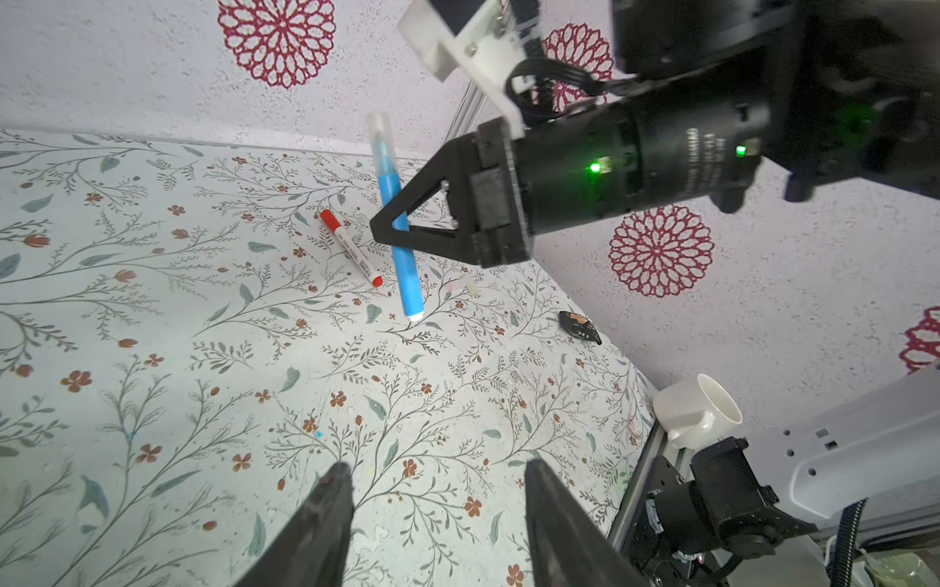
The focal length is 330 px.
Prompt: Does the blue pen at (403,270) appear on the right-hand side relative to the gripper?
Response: no

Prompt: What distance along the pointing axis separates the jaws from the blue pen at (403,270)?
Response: roughly 153 millimetres

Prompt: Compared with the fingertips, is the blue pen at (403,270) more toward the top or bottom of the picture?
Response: top

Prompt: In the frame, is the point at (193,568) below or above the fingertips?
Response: below

